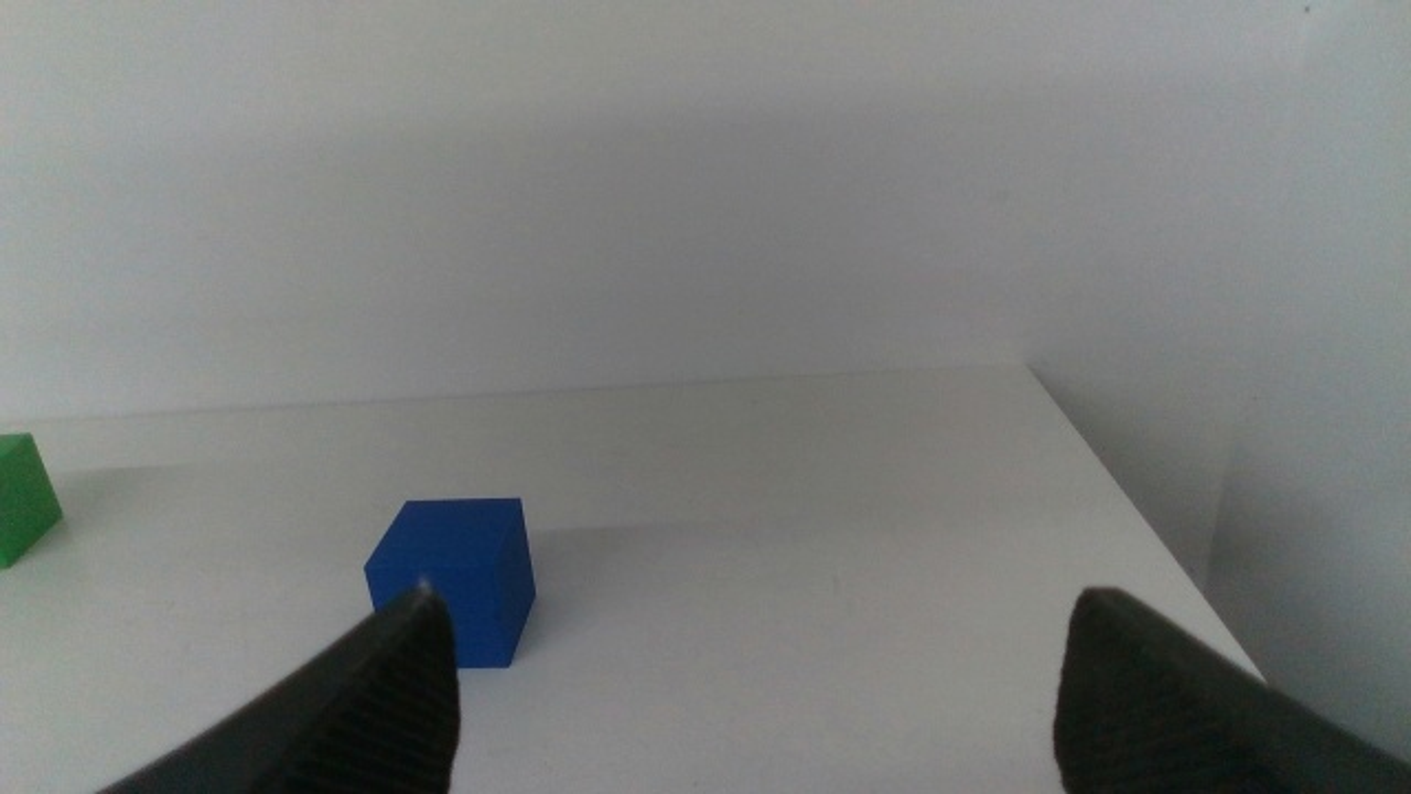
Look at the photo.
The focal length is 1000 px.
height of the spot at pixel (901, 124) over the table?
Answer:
roughly 16.2 cm
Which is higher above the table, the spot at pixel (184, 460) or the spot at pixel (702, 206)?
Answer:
the spot at pixel (702, 206)
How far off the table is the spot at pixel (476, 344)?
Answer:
roughly 3.0 cm
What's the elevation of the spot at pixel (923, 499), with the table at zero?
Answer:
roughly 0.0 cm
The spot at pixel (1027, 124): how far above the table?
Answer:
roughly 15.9 cm
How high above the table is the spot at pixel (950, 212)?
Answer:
roughly 10.7 cm
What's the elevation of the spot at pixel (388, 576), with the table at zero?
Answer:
roughly 4.4 cm
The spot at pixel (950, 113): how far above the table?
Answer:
roughly 16.8 cm
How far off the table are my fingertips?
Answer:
roughly 19.0 cm
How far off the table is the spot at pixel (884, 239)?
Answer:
roughly 9.1 cm
